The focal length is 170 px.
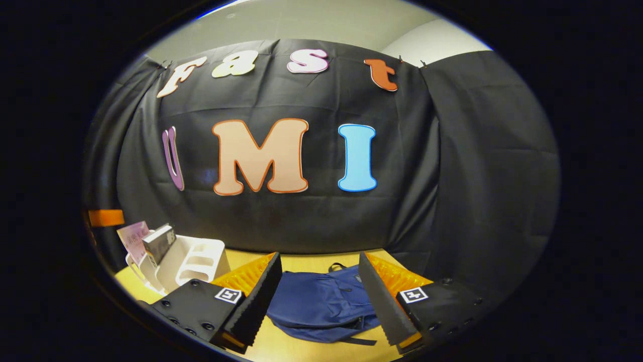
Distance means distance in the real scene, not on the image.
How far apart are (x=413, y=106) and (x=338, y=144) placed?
0.548 metres

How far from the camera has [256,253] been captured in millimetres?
609

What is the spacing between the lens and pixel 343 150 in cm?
62.5

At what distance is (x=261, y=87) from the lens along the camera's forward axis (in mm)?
544

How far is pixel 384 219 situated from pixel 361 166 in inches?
11.62

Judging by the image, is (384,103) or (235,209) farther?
(384,103)

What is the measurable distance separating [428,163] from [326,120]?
57.4cm

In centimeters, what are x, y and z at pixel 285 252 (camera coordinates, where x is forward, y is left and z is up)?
(63.5, 16.0, -33.3)

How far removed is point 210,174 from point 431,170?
3.384 feet

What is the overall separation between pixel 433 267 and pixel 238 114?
1.347 m

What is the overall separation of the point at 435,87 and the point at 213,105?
129.9 cm

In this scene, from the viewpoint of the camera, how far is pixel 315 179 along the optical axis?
0.609 meters

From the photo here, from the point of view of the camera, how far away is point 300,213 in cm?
60.9

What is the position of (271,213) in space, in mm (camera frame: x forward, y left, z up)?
(588, 197, -124)

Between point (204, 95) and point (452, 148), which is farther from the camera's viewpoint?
point (452, 148)

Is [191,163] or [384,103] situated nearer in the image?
[191,163]

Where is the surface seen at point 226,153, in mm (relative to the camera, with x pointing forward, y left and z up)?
(521, 361, 135)

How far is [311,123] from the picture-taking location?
1.929 feet

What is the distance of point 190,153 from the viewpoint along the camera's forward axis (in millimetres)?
491

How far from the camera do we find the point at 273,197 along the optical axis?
1.909 ft

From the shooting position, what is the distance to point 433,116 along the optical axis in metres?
0.727
